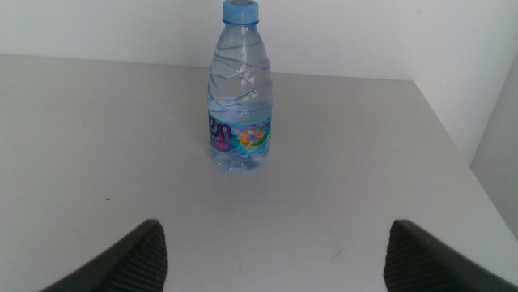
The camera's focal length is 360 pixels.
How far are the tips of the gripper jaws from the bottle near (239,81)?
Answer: 0.238m.
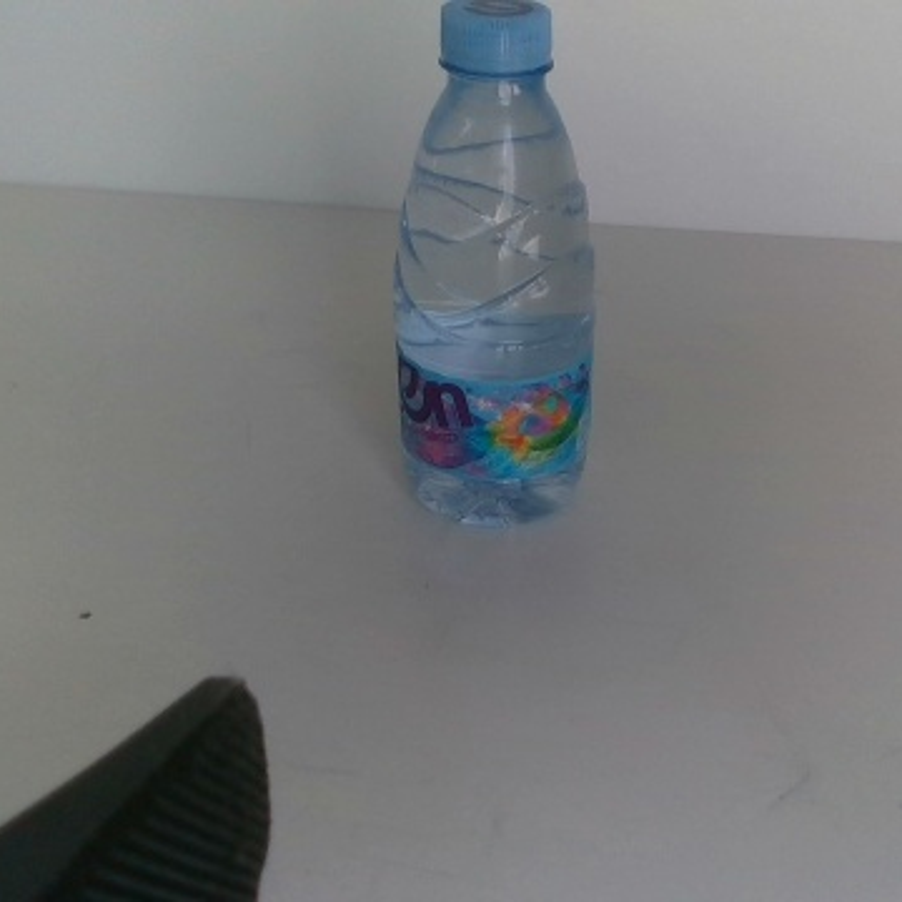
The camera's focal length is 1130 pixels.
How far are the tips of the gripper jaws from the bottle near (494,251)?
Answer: 0.237m.
